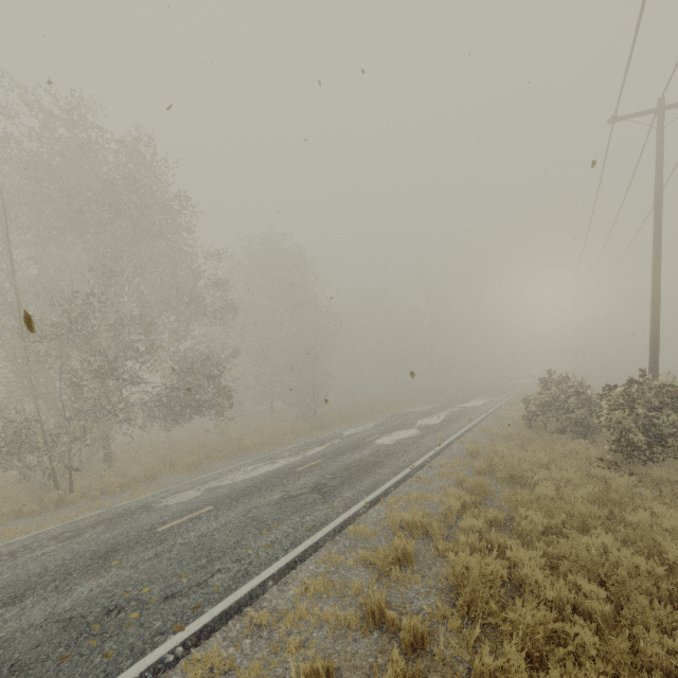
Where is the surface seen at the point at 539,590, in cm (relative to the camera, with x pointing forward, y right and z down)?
(498, 295, 369)

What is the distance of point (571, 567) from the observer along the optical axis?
5.50 m

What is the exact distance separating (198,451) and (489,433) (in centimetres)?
1397

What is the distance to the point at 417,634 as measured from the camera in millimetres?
4391

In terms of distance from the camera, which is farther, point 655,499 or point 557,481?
point 557,481

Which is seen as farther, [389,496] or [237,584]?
[389,496]

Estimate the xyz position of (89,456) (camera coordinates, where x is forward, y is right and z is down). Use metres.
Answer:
(12.90, -9.49, 4.45)

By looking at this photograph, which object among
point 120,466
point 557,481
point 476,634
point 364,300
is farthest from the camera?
point 364,300

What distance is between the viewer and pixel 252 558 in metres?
6.56

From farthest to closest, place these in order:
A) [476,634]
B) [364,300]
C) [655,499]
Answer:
[364,300] → [655,499] → [476,634]

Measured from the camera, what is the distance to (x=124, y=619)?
201 inches

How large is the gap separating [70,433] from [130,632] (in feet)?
32.9

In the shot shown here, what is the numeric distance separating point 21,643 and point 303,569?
408 centimetres

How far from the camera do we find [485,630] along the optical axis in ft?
15.1

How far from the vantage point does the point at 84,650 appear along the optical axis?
4.54 metres

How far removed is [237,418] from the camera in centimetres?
3203

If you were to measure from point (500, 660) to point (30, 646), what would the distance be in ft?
20.1

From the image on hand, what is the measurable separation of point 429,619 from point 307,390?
2248 centimetres

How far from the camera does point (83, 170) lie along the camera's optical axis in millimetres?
15102

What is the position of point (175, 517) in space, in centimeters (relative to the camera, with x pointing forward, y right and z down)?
(880, -425, 463)

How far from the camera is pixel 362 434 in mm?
18078
